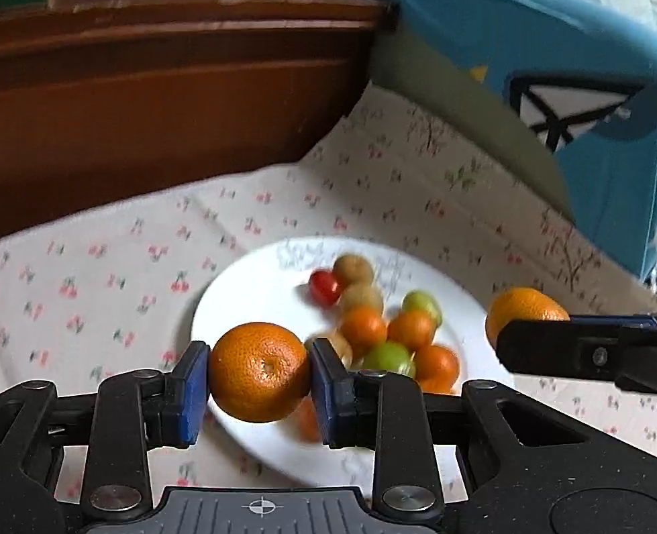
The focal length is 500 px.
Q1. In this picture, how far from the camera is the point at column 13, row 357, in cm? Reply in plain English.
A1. Looking through the camera, the point at column 13, row 357 is about 24.9 cm away.

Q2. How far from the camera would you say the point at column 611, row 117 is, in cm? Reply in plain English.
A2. The point at column 611, row 117 is at a depth of 29.2 cm.

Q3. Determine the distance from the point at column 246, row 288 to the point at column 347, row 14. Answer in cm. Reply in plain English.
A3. Taking depth into account, the point at column 246, row 288 and the point at column 347, row 14 are 25.8 cm apart.

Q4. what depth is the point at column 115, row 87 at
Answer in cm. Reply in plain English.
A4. Along the camera's viewing axis, the point at column 115, row 87 is 34.0 cm out.

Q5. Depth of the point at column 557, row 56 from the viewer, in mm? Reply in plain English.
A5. In this image, the depth of the point at column 557, row 56 is roughly 313 mm.

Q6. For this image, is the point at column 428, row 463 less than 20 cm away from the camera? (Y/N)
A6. Y.

